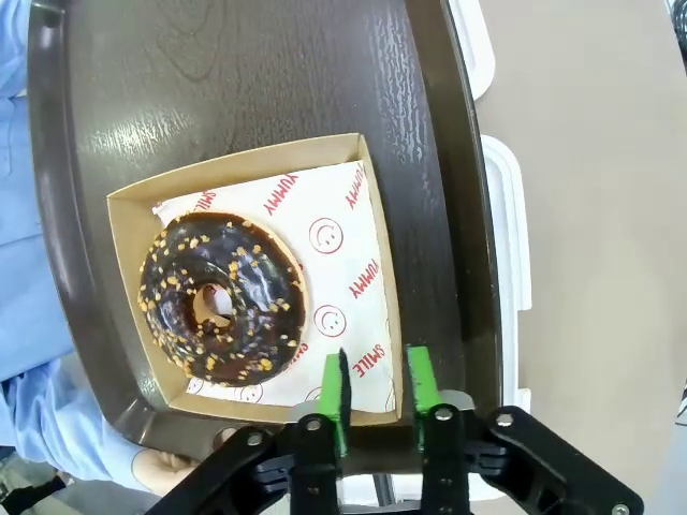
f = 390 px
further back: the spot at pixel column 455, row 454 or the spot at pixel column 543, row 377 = the spot at pixel column 543, row 377
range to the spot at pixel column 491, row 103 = 0.364 meters
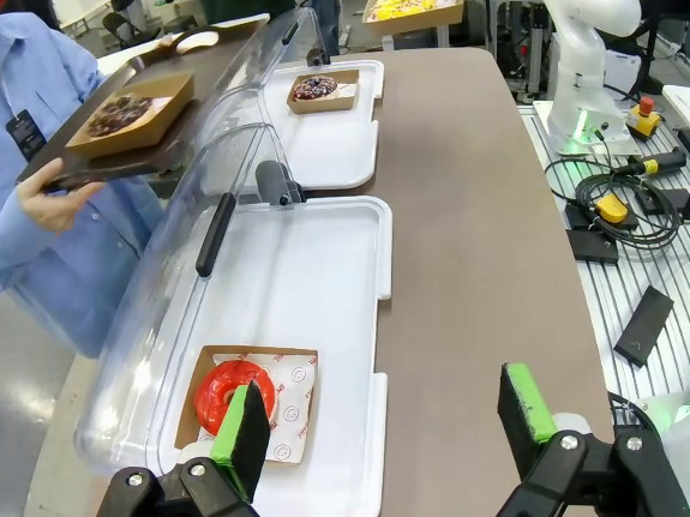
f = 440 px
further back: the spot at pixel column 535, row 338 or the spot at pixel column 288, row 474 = the spot at pixel column 535, row 338
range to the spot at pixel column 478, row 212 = 0.654 meters
